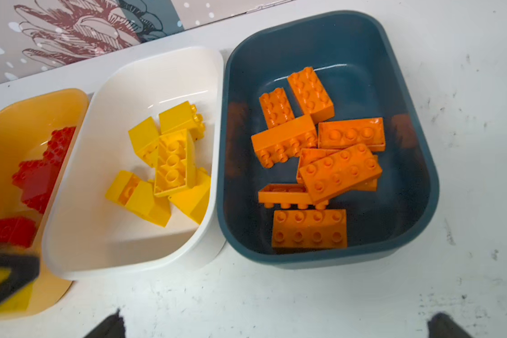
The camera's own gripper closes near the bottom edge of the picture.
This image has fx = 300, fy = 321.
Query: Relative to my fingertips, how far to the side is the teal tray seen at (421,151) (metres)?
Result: 0.105 m to the right
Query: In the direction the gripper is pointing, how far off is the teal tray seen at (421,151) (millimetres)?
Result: 140 mm
